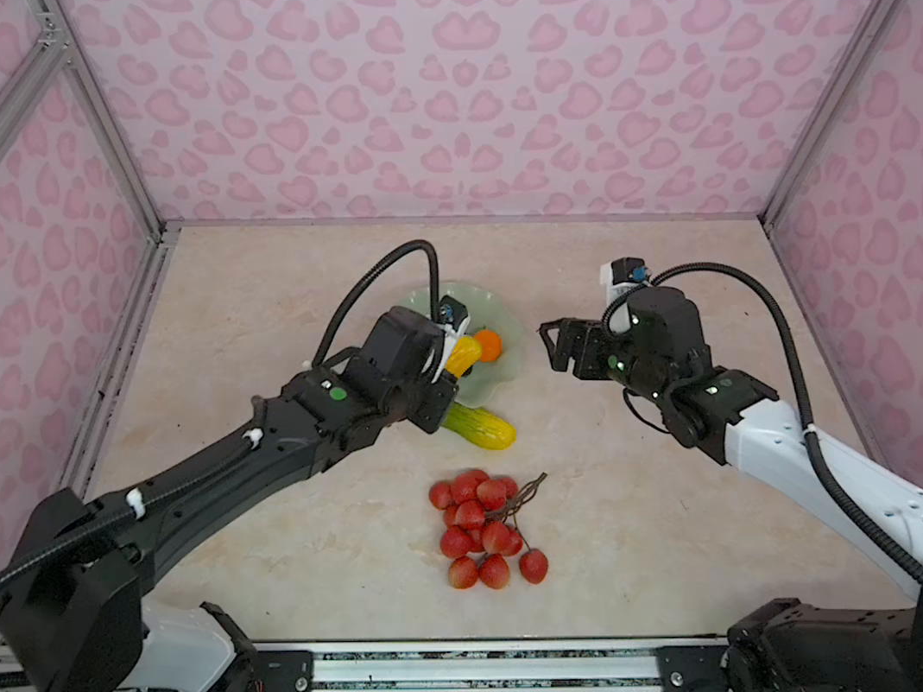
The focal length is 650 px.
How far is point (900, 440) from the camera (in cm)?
95.7
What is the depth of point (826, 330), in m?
1.119
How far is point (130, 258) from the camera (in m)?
1.211
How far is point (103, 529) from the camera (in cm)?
42.6
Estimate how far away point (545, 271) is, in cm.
116.1
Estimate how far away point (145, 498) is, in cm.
45.6
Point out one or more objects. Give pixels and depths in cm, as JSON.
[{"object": "aluminium base rail", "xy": [578, 687], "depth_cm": 75.8}]
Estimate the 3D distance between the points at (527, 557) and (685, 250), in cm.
65.9
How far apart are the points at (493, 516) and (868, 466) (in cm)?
44.8
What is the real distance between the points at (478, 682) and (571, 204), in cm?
82.1
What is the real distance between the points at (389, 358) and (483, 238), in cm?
63.9
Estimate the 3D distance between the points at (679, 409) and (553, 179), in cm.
66.3
